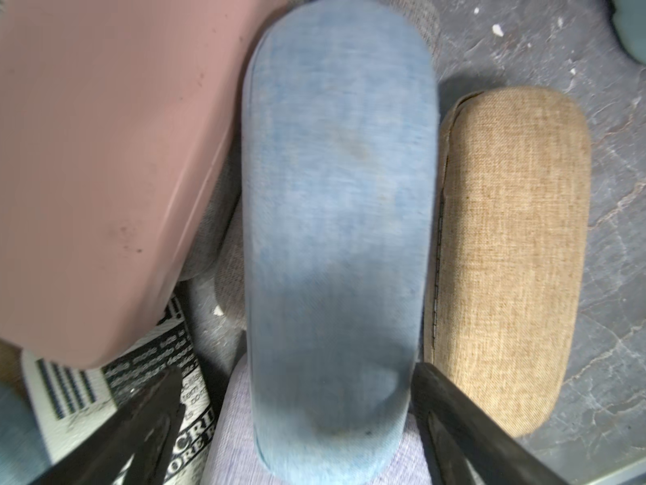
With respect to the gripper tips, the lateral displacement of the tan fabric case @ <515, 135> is 9 cm to the right.
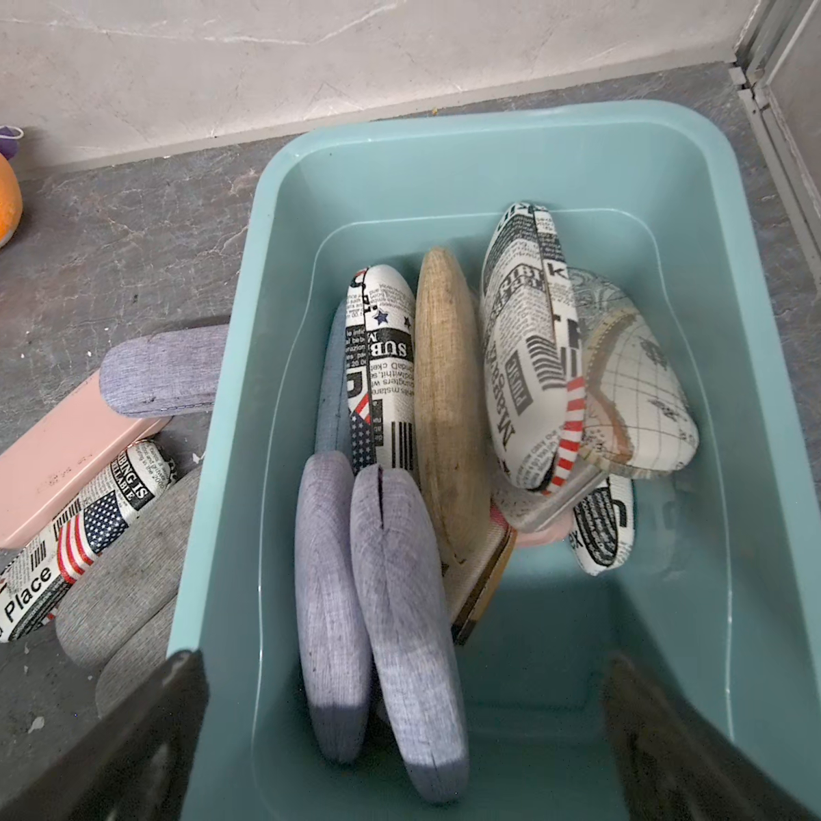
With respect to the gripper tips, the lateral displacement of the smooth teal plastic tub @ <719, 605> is 13 cm to the right.
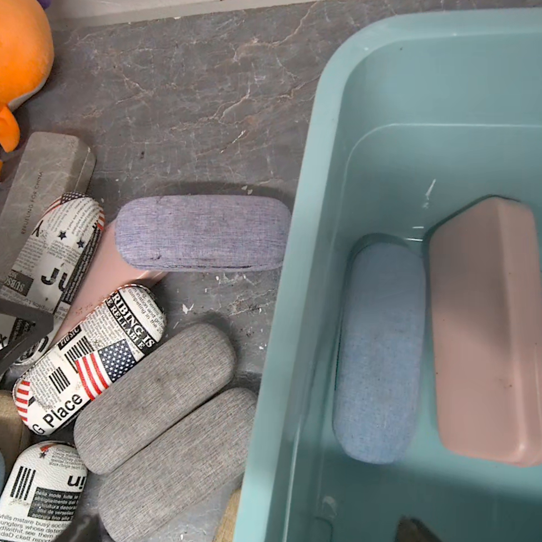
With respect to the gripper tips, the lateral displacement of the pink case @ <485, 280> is 15 cm to the right.
